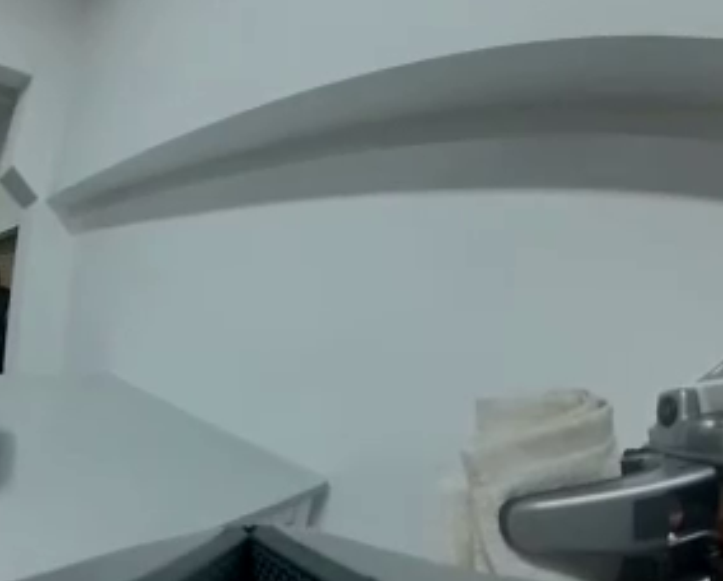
Relative to the camera, the surface at column 301, row 138 sits at a depth of 87.7 centimetres.
The distance from the camera to the surface at column 500, row 414 comes out to 19.9 centimetres.
The surface at column 115, row 340 has a depth from the camera of 119.6 centimetres.
Measured from the camera, the closer of the surface at column 3, row 128 and the surface at column 62, row 82 is the surface at column 62, row 82.
A string stretched from the surface at column 100, row 215 to the surface at column 62, row 82 would measure 87.6 centimetres.
Of the surface at column 100, row 215 and the surface at column 189, row 291, the more remote from the camera is the surface at column 100, row 215.
The surface at column 115, row 340 lies at a distance from the surface at column 500, row 414 of about 138.7 centimetres.
